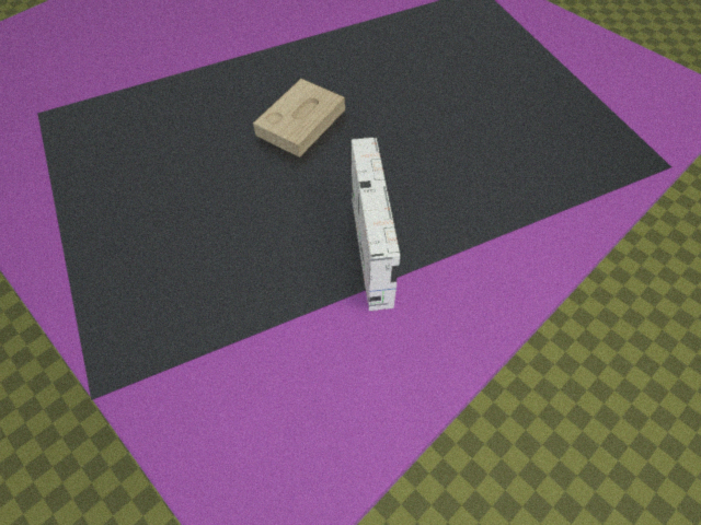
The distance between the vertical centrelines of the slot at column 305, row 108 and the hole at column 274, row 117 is 3.6cm.
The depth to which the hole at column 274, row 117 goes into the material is 0.4cm.
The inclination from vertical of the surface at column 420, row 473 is 90 degrees.
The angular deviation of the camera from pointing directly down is 33 degrees.
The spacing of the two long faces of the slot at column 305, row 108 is 1.6cm.
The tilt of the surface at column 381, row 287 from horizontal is 90 degrees.
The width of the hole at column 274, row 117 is 1.9cm.
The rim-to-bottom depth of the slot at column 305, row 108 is 0.7cm.
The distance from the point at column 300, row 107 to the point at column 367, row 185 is 20.3cm.
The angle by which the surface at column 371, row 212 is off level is 0 degrees.
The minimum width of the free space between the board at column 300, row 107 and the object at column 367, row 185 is 8.4cm.
